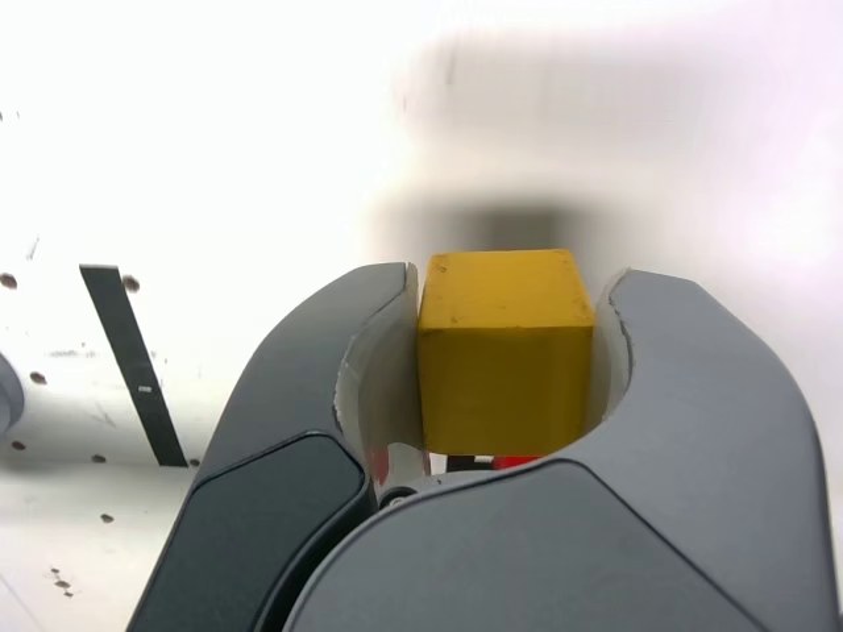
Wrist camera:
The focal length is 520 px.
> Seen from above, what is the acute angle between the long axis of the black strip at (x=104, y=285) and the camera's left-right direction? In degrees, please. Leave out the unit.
90
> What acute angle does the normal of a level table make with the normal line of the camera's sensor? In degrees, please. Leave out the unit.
34
